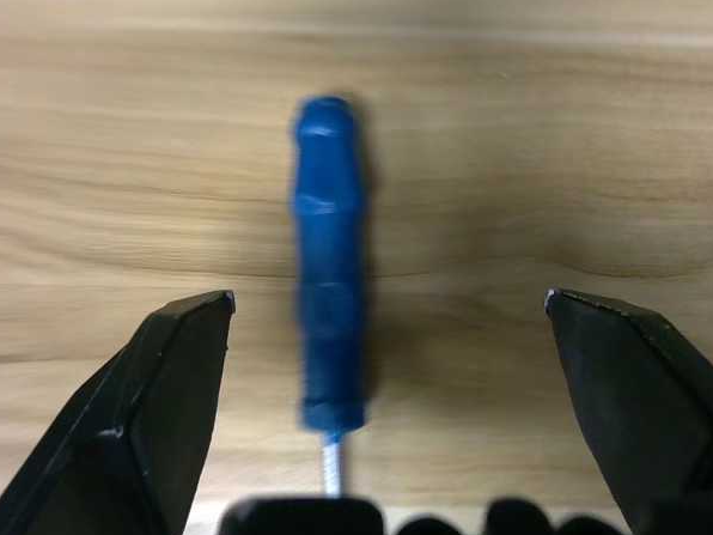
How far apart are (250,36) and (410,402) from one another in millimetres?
125

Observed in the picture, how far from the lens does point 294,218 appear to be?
12.9 cm

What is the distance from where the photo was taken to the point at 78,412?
0.204 feet

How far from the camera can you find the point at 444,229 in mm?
140

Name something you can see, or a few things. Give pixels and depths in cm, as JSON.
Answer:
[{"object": "blue screwdriver", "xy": [330, 301], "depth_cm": 12.5}]

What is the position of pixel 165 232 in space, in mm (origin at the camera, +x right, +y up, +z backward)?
(-58, 11, -143)

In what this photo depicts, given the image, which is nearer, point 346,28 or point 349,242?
point 349,242

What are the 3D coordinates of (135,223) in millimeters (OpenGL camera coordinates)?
(-68, 14, -144)

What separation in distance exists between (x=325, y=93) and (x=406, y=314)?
74 mm

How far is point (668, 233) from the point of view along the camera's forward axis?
140mm

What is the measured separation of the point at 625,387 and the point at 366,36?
12.8 cm

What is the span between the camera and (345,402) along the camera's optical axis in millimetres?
122

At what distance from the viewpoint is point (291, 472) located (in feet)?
0.426

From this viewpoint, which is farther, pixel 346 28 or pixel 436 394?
pixel 346 28

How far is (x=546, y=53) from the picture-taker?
0.150 m

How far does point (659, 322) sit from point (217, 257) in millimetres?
112

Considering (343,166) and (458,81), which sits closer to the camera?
(343,166)

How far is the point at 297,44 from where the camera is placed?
152mm
